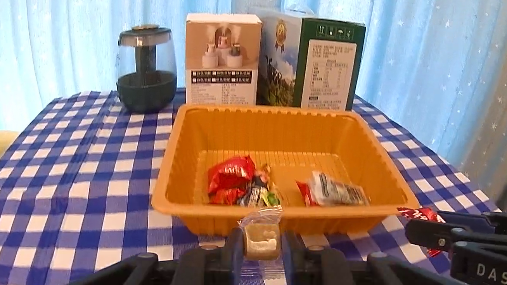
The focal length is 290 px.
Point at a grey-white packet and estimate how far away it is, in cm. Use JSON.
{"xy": [336, 189], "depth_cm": 32.0}
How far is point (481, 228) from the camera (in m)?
0.158
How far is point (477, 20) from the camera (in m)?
0.649
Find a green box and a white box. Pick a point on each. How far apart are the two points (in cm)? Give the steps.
Green box: at (312, 63), depth ≈ 44.0 cm
White box: at (223, 59), depth ≈ 48.0 cm
Difference across the image ≈ 15.0 cm
Depth difference = 48.0 - 44.0 = 4.0 cm
Total distance = √(difference across the image² + depth difference²) = √(15.0² + 4.0²) = 15.5 cm
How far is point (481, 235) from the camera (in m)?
0.127
